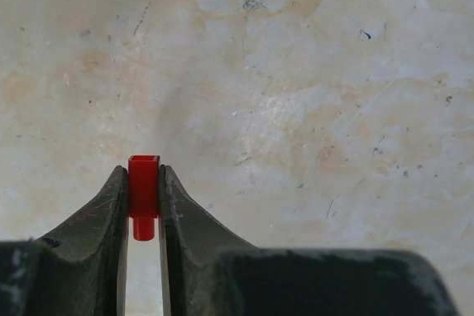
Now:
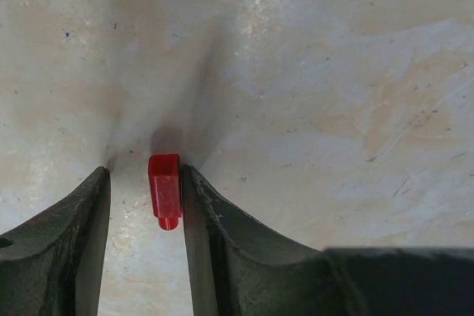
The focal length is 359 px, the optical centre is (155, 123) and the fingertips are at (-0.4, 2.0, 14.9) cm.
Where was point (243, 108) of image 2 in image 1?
[203, 148]
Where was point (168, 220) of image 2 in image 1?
[146, 230]
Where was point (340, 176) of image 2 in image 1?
[281, 201]
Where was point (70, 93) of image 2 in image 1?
[89, 141]
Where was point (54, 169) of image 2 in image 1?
[74, 199]
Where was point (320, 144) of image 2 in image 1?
[261, 174]
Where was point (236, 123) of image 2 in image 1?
[199, 159]
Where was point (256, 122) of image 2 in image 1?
[213, 158]
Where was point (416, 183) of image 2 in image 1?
[339, 206]
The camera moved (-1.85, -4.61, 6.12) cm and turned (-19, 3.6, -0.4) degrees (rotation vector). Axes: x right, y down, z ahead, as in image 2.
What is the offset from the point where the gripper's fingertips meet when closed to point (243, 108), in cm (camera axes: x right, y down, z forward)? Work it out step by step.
In image 1: (203, 148)
Lens distortion: small
Without the rotation = (203, 148) rotated by (19, -3.6, 0.4) degrees = (181, 27)
Shift in y = 27 − 108 = -81 px
Pixels from centre = 27 − 123 = -96 px
Depth = (focal length × move down − pixels from centre × move ahead) ÷ shift = (359 × (-4.61) − (-96) × 6.12) ÷ (-81) = (-1654.99 − (-587.52)) ÷ (-81) = -1067.47 ÷ (-81) = 13.2 cm
Right of the camera = (x − centre x) × depth ÷ focal length = (243 − 155) × 13.2 ÷ 359 = 3.2 cm
Down from the camera = (y − centre y) × depth ÷ focal length = (108 − 123) × 13.2 ÷ 359 = -0.6 cm
From the fingertips = (right, down, depth) − fingertips = (3.2, -0.6, 13.2) − (-0.4, 2.0, 14.9) = (3.6, -2.6, -1.7) cm
Between the fingers? no
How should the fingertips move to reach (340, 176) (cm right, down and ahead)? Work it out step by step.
In image 1: (281, 201)
Lens distortion: small
Without the rotation = (281, 201) rotated by (19, -3.6, 0.4) degrees = (254, 81)
Shift in y = 81 − 176 = -95 px
Pixels from centre = 81 − 123 = -42 px
Depth = (focal length × move down − pixels from centre × move ahead) ÷ shift = (359 × (-4.61) − (-42) × 6.12) ÷ (-95) = (-1654.99 − (-257.04)) ÷ (-95) = -1397.95 ÷ (-95) = 14.7 cm
Right of the camera = (x − centre x) × depth ÷ focal length = (340 − 155) × 14.7 ÷ 359 = 7.6 cm
Down from the camera = (y − centre y) × depth ÷ focal length = (176 − 123) × 14.7 ÷ 359 = 2.2 cm
From the fingertips = (right, down, depth) − fingertips = (7.6, 2.2, 14.7) − (-0.4, 2.0, 14.9) = (8.0, 0.2, -0.2) cm
Between the fingers? no
